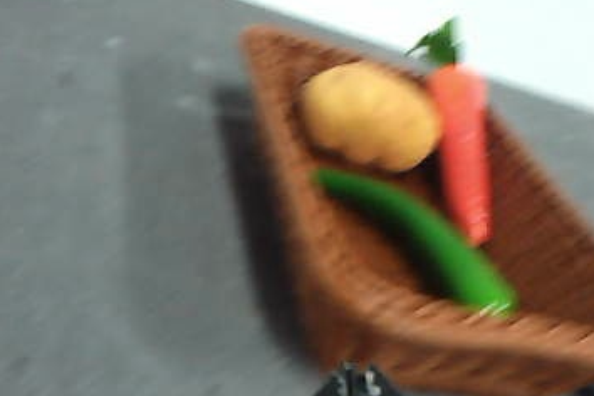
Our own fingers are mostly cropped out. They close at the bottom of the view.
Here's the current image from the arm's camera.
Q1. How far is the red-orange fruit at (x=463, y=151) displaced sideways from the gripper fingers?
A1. Right by 6.8 cm

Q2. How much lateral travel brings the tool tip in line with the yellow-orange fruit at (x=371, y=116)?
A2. Right by 0.8 cm

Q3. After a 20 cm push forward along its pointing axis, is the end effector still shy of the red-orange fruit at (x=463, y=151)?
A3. Yes

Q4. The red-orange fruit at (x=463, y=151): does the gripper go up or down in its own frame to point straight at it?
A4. Down

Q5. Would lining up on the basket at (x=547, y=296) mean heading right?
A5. Yes

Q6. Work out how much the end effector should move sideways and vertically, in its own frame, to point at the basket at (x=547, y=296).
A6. Right by 10.6 cm and down by 10.8 cm

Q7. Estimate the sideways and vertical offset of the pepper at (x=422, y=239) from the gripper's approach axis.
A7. Right by 3.4 cm and down by 7.2 cm

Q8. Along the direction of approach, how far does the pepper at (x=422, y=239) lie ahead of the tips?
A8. 26.8 cm

